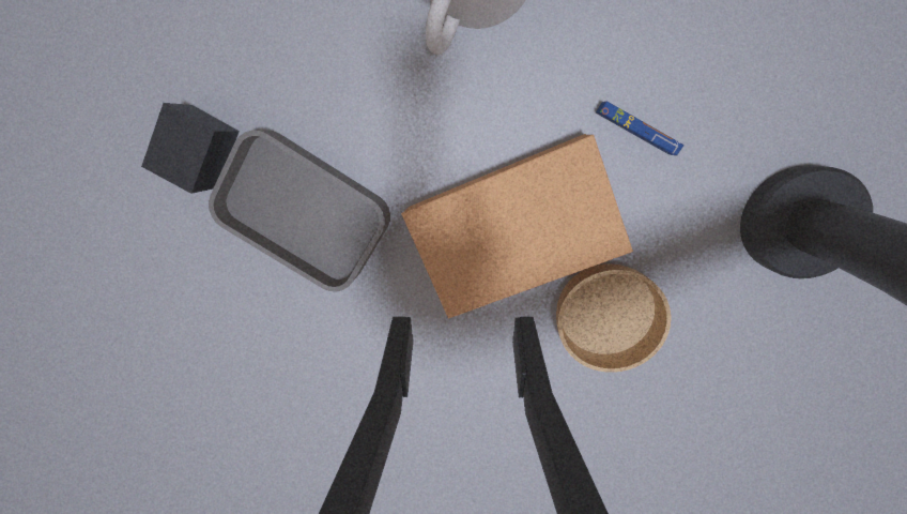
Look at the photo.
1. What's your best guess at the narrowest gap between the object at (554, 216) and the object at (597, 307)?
around 1.0cm
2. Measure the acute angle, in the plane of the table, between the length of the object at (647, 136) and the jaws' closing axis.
around 28 deg
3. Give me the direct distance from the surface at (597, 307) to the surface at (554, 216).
around 10.4cm
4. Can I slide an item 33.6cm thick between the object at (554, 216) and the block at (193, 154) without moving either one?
no
